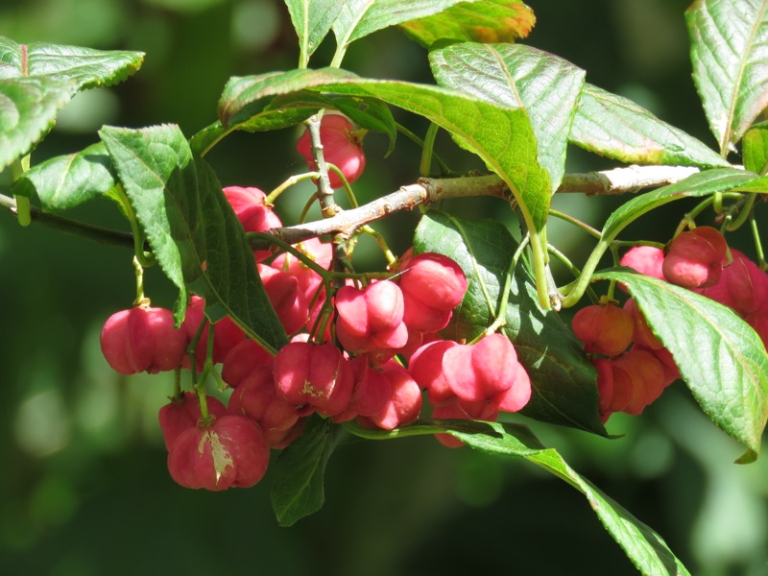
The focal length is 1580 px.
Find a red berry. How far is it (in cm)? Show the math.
Pixel: (220, 455)
Opposite edges: (168, 465), (268, 446)
Size in pixels = √((268 − 168)² + (465 − 446)²) = 102 px
True size ≈ 1.4 cm
Distance = focal length × true size / size in pixels = 1580 × 1.4 / 102 = 21.7 cm
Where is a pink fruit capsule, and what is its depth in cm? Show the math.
Pixel: (142, 341)
Opposite edges: (100, 339), (186, 343)
Size in pixels = √((186 − 100)² + (343 − 339)²) = 86 px
True size ≈ 1.3 cm
Distance = focal length × true size / size in pixels = 1580 × 1.3 / 86 = 23.9 cm
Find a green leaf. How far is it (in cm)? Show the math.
Pixel: (432, 104)
Opposite edges: (233, 78), (544, 170)
Size in pixels = √((544 − 233)² + (170 − 78)²) = 324 px
True size ≈ 4.5 cm
Distance = focal length × true size / size in pixels = 1580 × 4.5 / 324 = 21.9 cm
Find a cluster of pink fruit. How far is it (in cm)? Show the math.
Pixel: (317, 358)
Opposite edges: (112, 367), (507, 338)
Size in pixels = √((507 − 112)² + (367 − 338)²) = 396 px
True size ≈ 5.7 cm
Distance = focal length × true size / size in pixels = 1580 × 5.7 / 396 = 22.7 cm
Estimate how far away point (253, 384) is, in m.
0.228
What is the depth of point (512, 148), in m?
0.228
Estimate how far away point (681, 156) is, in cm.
25.2
